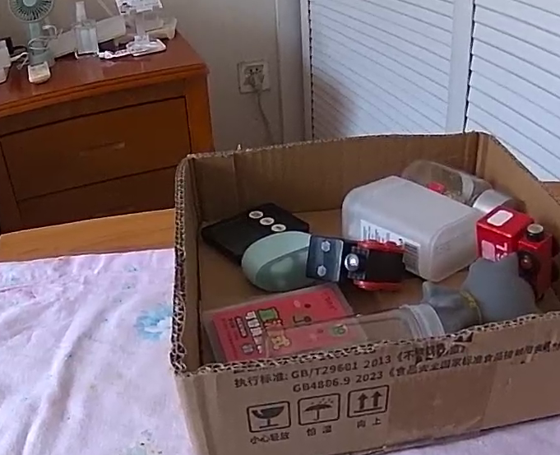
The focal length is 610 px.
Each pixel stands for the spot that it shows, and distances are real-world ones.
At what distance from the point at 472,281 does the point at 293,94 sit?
4.571 ft

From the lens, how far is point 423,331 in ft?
0.978

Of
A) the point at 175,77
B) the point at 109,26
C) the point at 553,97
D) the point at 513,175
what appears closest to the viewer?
the point at 513,175

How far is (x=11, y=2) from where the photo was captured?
118.5 centimetres

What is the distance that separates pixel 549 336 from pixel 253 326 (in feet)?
0.554

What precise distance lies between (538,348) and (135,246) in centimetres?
33.3

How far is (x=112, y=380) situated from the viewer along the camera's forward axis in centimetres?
36.4

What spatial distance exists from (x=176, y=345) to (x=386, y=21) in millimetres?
996

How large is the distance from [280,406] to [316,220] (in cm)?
23.7

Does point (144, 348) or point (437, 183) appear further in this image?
point (437, 183)

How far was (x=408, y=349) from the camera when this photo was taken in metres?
0.270

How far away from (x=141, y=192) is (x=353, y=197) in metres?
0.908

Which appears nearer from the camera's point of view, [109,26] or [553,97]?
[553,97]

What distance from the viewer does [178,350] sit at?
272 mm

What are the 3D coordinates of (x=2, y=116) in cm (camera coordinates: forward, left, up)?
(107.8, 52.2, 23.0)

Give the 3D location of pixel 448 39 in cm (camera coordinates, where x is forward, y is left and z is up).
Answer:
(92.7, -26.8, 30.7)

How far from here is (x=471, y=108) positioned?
875 millimetres

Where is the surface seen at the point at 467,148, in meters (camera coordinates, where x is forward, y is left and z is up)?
(0.500, -0.157, 0.070)

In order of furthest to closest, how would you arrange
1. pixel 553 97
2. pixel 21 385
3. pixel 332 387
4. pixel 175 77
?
pixel 175 77 → pixel 553 97 → pixel 21 385 → pixel 332 387

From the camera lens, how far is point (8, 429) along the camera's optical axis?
33.0 cm

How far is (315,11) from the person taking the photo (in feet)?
4.818

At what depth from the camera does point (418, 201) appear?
1.376ft

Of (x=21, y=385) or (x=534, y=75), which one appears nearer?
(x=21, y=385)
